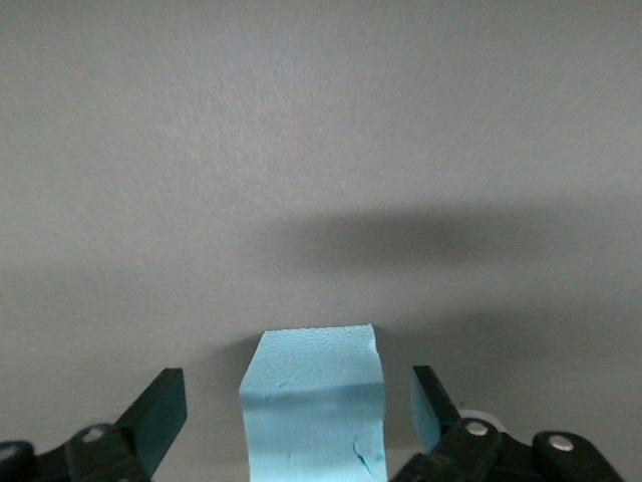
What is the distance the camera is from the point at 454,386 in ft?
0.667

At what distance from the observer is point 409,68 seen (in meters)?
0.181

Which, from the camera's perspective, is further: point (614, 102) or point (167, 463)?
point (167, 463)

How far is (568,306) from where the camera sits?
19.4 cm

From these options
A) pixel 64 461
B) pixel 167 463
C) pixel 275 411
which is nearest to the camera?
pixel 64 461

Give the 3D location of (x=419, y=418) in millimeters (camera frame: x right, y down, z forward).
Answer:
(34, 62, 138)

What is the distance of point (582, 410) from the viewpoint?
20.1 centimetres

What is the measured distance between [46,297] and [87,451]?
14.3 centimetres

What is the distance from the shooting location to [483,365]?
0.201m

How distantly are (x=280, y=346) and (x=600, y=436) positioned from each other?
175 mm

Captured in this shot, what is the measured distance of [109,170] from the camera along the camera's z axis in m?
0.195

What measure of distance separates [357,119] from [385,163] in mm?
24

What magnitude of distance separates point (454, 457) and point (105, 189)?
0.634 feet

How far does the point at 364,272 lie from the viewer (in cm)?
19.6

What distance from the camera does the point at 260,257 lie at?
0.648ft

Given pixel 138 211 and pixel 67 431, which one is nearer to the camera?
pixel 138 211

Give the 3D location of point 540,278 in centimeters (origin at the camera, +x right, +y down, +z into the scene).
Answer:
(10.8, 1.7, 19.2)
